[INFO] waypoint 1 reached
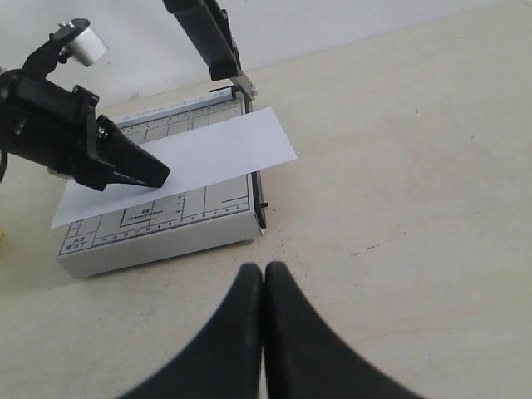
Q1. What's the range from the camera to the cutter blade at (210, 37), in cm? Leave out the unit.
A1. 29.0

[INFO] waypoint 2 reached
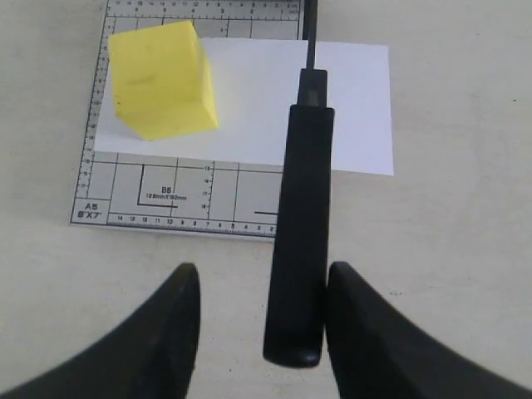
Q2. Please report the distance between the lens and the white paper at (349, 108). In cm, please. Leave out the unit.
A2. 33.9

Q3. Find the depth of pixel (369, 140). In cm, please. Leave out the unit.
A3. 32.7

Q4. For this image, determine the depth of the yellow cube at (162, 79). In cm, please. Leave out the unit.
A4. 28.1

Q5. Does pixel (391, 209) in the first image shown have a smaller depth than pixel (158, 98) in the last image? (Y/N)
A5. N

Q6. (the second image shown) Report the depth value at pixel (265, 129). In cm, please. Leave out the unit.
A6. 32.9

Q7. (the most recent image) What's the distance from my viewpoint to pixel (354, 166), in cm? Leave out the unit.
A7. 31.7

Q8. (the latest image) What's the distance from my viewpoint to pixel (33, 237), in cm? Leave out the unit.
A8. 37.4

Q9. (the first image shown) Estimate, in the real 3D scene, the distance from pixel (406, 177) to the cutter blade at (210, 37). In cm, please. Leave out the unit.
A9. 21.5

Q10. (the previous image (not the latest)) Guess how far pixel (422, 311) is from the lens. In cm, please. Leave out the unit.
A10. 27.9

